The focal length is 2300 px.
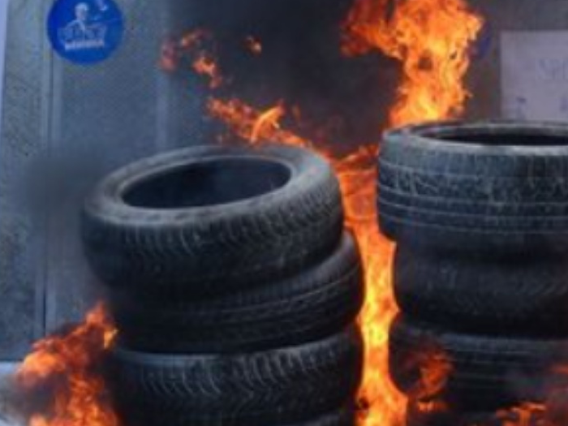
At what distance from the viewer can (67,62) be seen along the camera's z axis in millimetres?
9385

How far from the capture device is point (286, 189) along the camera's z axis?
7037mm

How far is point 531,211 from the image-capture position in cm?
680

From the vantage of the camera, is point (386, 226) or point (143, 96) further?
point (143, 96)

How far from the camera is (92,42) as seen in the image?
9.34 metres

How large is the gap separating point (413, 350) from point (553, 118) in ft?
7.01

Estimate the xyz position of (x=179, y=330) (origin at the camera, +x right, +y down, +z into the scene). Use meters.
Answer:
(-0.32, 0.36, 7.03)

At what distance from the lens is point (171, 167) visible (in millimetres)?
7588

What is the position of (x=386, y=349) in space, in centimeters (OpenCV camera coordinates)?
(33, 43, 729)

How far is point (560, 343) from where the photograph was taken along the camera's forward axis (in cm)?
692

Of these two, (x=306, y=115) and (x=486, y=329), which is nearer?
(x=486, y=329)

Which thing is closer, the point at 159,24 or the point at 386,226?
the point at 386,226

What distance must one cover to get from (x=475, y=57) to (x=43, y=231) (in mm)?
1842

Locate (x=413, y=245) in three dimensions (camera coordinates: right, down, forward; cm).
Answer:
(39, 10, 700)

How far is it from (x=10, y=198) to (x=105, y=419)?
7.28 feet

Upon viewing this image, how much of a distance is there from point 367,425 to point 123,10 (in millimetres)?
2690

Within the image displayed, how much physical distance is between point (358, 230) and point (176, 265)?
0.99 meters

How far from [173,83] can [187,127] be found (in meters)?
0.18

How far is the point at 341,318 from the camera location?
7.16 meters

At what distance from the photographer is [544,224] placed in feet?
22.3

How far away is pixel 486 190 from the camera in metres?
6.80
